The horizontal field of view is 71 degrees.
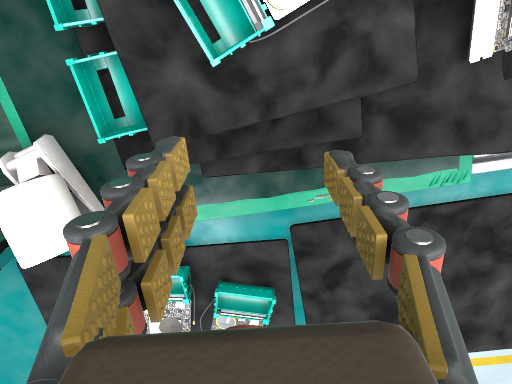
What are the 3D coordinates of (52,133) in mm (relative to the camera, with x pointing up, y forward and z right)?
(56, 343, -194)

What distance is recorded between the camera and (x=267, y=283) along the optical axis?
0.431 m

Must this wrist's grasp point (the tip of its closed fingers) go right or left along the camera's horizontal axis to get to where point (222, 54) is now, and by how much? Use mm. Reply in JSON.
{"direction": "left", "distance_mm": 24}

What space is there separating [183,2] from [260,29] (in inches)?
2.24

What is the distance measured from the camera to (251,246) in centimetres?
40.8

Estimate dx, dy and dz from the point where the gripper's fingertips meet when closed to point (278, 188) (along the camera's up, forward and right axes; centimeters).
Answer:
(0.2, 19.3, 2.2)

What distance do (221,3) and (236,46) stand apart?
38mm

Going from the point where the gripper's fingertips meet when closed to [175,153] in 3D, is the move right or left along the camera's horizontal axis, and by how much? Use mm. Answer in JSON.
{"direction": "left", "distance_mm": 37}

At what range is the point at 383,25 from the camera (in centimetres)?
28.2

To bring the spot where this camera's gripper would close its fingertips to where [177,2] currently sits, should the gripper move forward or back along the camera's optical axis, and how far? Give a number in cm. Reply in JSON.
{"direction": "forward", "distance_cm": 6.8}

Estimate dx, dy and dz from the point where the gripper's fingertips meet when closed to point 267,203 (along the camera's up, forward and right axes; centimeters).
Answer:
(-1.3, 20.0, 1.1)

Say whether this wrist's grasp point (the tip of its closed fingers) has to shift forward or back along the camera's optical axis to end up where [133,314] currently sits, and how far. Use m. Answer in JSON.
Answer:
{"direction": "back", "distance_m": 0.054}

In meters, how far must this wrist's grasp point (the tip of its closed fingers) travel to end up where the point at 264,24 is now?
0.148

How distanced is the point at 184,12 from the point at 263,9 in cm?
5.7

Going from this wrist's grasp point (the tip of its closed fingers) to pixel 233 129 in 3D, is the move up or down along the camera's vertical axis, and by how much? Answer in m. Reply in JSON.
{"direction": "up", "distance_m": 0.053}

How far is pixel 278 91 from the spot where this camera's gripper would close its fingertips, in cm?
15.6

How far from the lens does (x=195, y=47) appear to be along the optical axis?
0.281 m

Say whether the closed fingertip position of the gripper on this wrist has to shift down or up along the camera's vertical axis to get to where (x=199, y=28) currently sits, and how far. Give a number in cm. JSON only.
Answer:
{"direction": "up", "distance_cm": 11.7}

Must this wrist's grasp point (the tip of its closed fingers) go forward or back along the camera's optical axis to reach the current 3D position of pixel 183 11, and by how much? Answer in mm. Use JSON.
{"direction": "forward", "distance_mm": 70}

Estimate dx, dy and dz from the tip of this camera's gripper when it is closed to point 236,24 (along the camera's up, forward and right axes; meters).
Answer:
(0.124, 0.101, -0.016)
